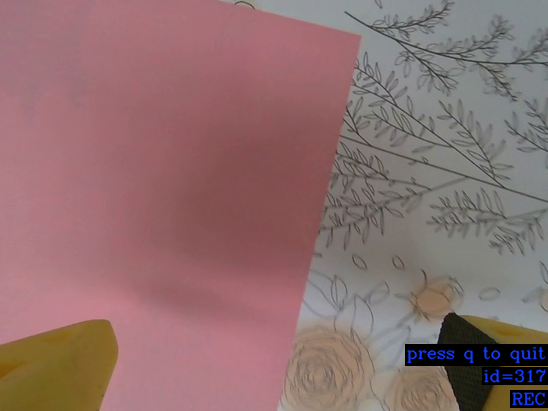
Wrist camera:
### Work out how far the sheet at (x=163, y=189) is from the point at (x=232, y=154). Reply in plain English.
In the real scene, the sheet at (x=163, y=189) and the point at (x=232, y=154) are separated by 0.030 m, point to point.

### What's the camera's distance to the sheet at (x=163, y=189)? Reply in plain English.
The distance between the lens and the sheet at (x=163, y=189) is 0.130 m.

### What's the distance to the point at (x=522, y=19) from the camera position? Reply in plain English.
The point at (x=522, y=19) has a depth from the camera of 0.135 m.

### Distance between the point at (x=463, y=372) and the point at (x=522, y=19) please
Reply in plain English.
The straight-line distance between the point at (x=463, y=372) and the point at (x=522, y=19) is 0.140 m.

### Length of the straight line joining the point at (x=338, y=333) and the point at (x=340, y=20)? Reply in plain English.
Taking depth into account, the point at (x=338, y=333) and the point at (x=340, y=20) are 0.124 m apart.

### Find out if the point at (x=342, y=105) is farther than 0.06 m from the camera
Yep

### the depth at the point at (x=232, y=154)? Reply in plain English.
The point at (x=232, y=154) is at a depth of 0.131 m.

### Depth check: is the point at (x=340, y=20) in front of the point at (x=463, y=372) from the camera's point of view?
Nope

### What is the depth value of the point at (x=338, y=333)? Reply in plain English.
The estimated depth of the point at (x=338, y=333) from the camera is 0.132 m.

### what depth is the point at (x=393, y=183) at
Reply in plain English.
From where the picture was taken, the point at (x=393, y=183) is about 0.133 m away.

